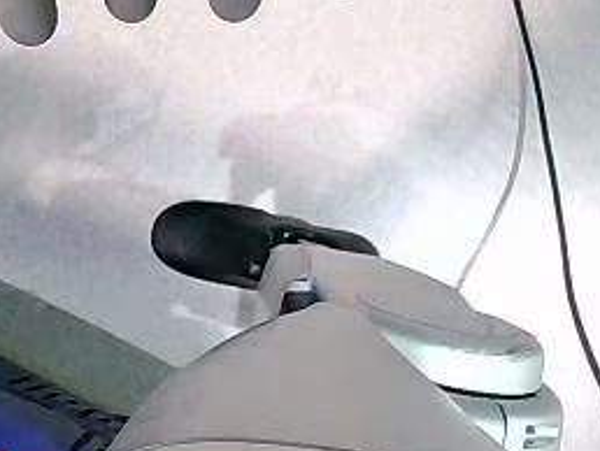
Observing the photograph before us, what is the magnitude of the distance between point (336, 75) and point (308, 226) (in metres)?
0.134

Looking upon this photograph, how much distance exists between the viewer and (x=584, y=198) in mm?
650

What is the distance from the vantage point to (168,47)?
65.2cm

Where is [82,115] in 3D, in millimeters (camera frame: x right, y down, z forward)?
(-199, -101, 652)

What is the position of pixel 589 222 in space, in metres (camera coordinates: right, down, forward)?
(0.228, -0.005, 0.652)

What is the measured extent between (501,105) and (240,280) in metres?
0.264

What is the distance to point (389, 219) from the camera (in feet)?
2.166

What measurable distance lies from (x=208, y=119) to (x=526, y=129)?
0.264m

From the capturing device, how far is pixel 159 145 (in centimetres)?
65.6

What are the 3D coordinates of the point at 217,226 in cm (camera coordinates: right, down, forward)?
(-6.7, 0.1, 59.1)

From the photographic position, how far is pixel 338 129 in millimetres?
658

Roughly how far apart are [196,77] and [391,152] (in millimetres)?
183

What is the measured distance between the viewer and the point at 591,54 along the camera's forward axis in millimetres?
642

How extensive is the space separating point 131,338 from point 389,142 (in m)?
0.283

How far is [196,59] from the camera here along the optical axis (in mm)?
653

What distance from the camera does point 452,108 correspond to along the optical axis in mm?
655

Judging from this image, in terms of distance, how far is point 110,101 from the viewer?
2.143 feet
